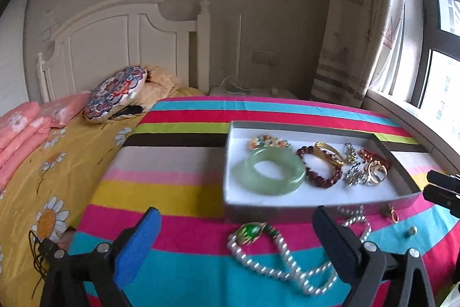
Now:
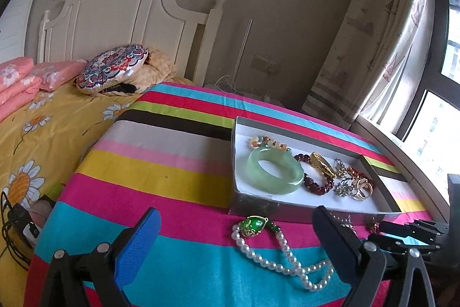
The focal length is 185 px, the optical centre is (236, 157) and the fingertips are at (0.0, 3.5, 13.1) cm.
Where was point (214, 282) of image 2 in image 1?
[210, 291]
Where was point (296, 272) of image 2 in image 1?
[294, 278]
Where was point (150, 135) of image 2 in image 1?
[151, 156]
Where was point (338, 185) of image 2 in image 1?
[348, 173]
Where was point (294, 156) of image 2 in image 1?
[296, 150]
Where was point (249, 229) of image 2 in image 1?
[245, 236]
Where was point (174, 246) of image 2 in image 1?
[173, 259]
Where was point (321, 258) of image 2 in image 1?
[326, 259]
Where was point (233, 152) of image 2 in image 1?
[226, 160]
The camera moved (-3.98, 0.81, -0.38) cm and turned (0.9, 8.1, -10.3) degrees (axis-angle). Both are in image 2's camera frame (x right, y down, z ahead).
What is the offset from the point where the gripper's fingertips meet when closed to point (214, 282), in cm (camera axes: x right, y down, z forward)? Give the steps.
Same point in image 1: (210, 291)
Lens distortion: too large to triangulate
Depth by eye ~ 11.7 cm
Right of the camera ~ -1.7 cm
Down from the camera ~ 9.6 cm
From the fingertips = (right, down, depth) - fingertips = (-1.7, 9.6, 11.7) - (0.0, 3.5, 13.1) = (-1.7, 6.1, -1.4) cm
Between the fingers? no
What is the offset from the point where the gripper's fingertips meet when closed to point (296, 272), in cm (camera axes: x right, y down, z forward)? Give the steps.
Same point in image 1: (294, 278)
Lens distortion: too large to triangulate
Depth by eye ~ 13.1 cm
Right of the camera ~ 5.2 cm
Down from the camera ~ 10.0 cm
From the fingertips = (right, down, depth) - fingertips = (5.2, 10.0, 13.1) - (0.0, 3.5, 13.1) = (5.2, 6.5, 0.0) cm
Between the fingers? no
